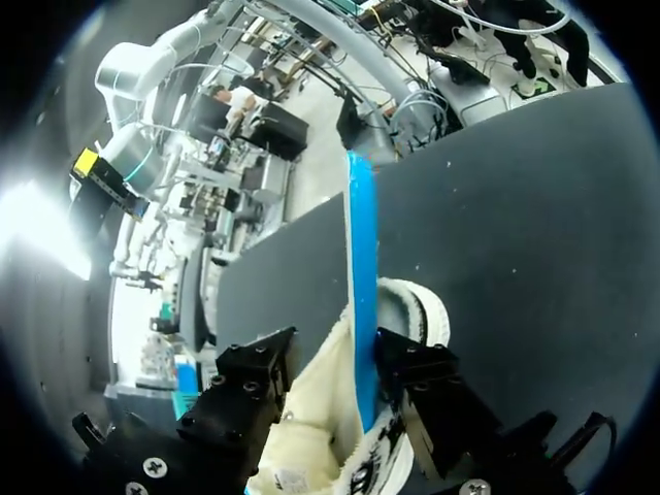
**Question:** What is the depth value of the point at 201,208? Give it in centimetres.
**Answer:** approx. 319.5 cm

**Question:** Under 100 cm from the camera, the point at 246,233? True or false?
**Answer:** false

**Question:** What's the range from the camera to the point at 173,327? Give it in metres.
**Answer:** approx. 3.272 m

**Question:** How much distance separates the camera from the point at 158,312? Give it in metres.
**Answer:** approx. 3.376 m

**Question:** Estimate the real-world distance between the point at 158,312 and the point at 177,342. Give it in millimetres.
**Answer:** approx. 844 mm

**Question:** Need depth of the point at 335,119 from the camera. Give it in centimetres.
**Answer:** approx. 171.6 cm

